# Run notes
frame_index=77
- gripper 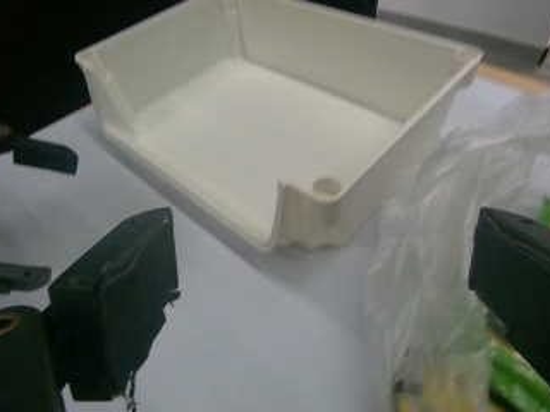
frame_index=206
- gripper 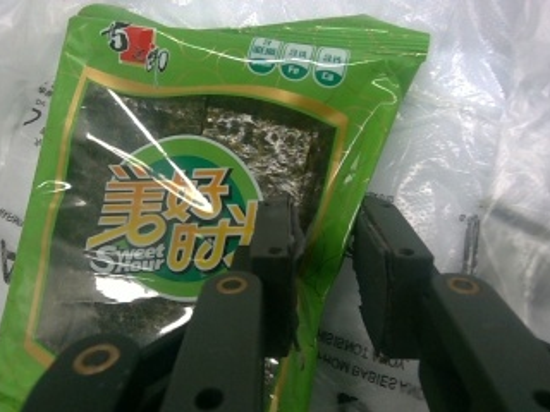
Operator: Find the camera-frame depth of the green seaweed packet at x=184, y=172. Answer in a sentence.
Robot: It's about 4 in away.
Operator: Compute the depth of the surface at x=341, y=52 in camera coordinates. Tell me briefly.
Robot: 4 in or so.
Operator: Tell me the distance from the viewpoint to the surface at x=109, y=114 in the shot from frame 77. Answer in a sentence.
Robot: Its depth is about 14 in.
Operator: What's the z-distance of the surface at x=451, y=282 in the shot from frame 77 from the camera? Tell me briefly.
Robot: Maybe 6 in.
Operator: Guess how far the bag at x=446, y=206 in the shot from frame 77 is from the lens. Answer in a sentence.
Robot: I'd say 7 in.
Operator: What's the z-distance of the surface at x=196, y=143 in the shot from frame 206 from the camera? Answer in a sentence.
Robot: It's roughly 4 in from the lens.
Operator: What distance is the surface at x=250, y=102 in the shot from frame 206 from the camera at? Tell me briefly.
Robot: Somewhere near 4 in.
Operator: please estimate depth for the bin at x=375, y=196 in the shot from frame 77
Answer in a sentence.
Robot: It's 10 in away.
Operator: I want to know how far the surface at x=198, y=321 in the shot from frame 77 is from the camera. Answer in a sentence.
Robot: I'd say 10 in.
